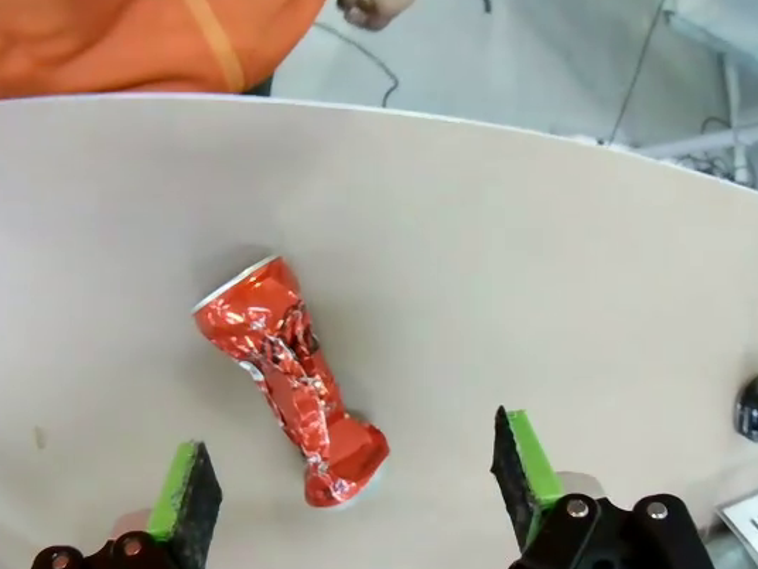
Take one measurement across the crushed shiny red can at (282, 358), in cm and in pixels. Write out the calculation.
True size ≈ 11.2 cm
Edges: (232, 279), (363, 488)
Size in pixels = sqrt((363 - 232)^2 + (488 - 279)^2) = 247 px
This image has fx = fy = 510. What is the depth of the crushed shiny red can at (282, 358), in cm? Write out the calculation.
Depth = focal length * true size / size in pixels = 510 * 11.2 / 247 = 23.1 cm
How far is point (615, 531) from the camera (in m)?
0.09
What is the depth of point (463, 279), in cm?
27.8
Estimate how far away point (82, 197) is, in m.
0.25
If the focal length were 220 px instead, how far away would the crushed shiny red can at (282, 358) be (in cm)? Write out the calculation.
Depth = focal length * true size / size in pixels = 220 * 11.2 / 247 = 10.0 cm
